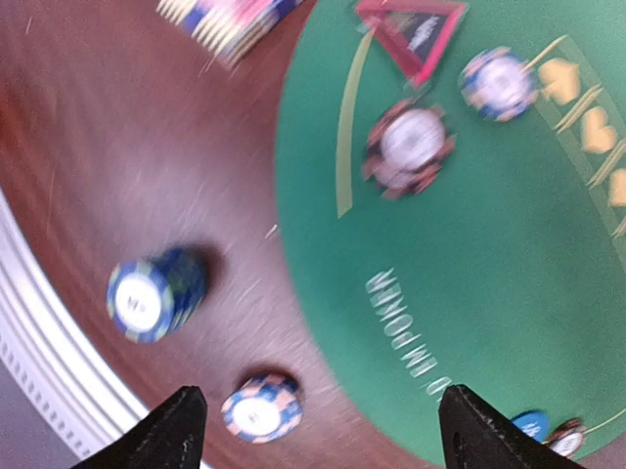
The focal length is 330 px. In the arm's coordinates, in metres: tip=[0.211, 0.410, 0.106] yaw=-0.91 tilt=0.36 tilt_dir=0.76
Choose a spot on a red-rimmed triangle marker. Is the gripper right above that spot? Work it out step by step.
Red-rimmed triangle marker: at (416, 29)
Going straight down, the gripper lands at: (328, 320)
Error right in the picture ~ 0.052 m
Error up in the picture ~ 0.161 m
Picture right, in the arm's axes = (cos(yaw), sin(yaw)) = (cos(-0.91), sin(-0.91)) = (0.614, -0.790)
Picture up, in the arm's axes = (-sin(yaw), cos(yaw)) = (0.790, 0.614)
Move = error right * picture right + error up * picture up = 0.052 * (0.614, -0.790) + 0.161 * (0.790, 0.614) = (0.159, 0.058) m
Target = tip + move = (0.211, 0.410) + (0.159, 0.058) = (0.370, 0.468) m
Length of the move = sqrt(0.159**2 + 0.058**2) = 0.169 m
Lined up (within 0.02 m)? 0.169 >= 0.02, so no
